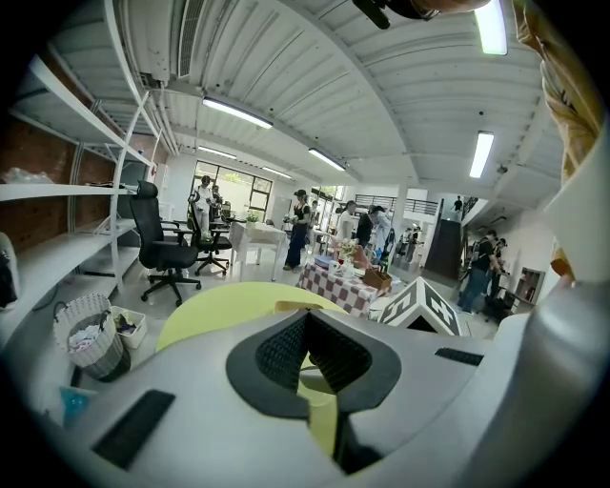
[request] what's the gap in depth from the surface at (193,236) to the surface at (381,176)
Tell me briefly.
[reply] About 7.8 feet further away.
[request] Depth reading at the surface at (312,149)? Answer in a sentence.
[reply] I'd say 9.6 feet.
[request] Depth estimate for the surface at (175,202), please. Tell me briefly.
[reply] Close to 13.9 feet.
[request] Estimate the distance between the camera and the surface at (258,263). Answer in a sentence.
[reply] It's about 9.2 feet away.
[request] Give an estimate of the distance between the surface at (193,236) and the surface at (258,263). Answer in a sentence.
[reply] It's about 4.4 feet.
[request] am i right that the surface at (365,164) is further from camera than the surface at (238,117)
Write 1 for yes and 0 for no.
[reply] 1
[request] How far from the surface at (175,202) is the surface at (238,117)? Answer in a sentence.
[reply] That's roughly 13.5 feet.
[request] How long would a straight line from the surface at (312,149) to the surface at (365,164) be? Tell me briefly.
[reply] Somewhere around 5.7 feet.
